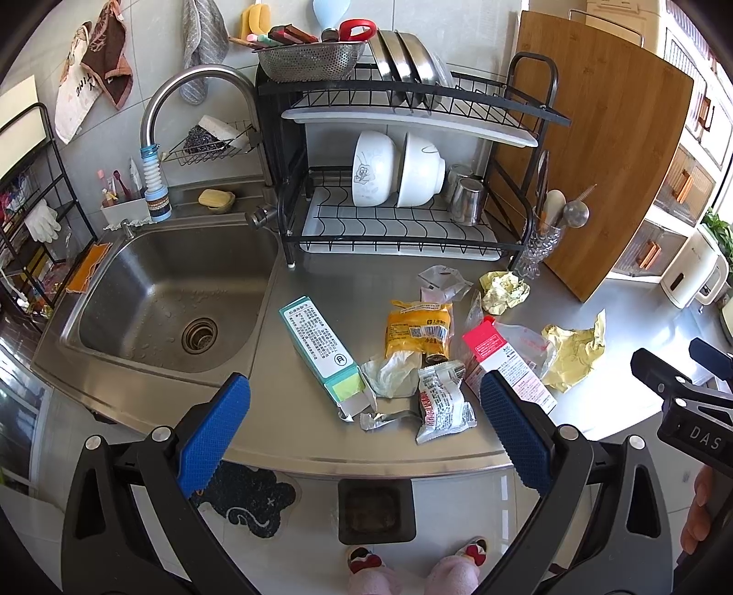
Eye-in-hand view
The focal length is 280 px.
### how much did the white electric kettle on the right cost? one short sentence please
i can't tell its price from the photo.

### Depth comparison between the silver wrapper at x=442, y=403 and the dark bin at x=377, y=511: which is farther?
The dark bin is further.

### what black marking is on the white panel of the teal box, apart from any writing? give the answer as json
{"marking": "barcode"}

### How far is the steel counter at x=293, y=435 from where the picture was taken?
Maybe 0.311 m.

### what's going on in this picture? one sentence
a gripper is held over a kitchen counter with a sink, a dish rack, and a scatter of empty-looking boxes, wrappers and crumpled packaging.

